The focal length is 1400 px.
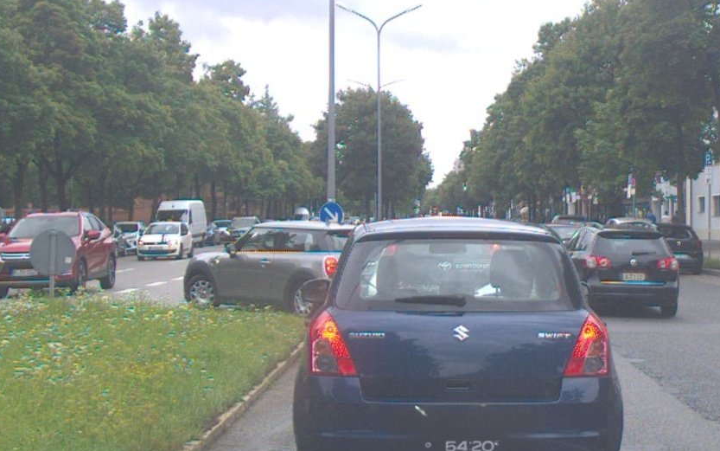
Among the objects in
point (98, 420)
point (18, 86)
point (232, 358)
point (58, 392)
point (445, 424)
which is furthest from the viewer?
point (18, 86)

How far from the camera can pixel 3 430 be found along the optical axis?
8521 mm

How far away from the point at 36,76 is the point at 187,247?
9.24 meters

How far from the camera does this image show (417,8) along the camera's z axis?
63.1 m

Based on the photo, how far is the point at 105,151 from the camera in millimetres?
64239

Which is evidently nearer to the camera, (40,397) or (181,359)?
(40,397)

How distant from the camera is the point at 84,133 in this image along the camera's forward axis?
58.8 meters

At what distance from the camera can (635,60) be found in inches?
1624

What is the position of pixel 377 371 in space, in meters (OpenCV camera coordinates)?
(0.08, 0.67, 6.78)

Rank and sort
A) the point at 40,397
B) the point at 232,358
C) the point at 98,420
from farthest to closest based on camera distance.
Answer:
1. the point at 232,358
2. the point at 40,397
3. the point at 98,420

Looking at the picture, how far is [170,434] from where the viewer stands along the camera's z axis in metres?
8.65

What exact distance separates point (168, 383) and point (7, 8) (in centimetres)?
4167

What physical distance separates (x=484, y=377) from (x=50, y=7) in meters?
53.1

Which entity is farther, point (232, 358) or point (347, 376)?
point (232, 358)

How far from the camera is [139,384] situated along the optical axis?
10.4 m

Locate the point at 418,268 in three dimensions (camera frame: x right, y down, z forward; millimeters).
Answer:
(295, 204, 6948)

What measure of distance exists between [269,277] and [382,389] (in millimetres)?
14571

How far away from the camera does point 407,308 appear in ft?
22.1

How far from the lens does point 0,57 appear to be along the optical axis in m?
48.0

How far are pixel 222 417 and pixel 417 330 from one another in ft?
11.9

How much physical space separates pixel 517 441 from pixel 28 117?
43.9 metres

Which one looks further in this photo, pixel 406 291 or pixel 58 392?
pixel 58 392

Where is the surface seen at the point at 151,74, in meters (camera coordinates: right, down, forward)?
(-9.90, -6.87, 67.67)
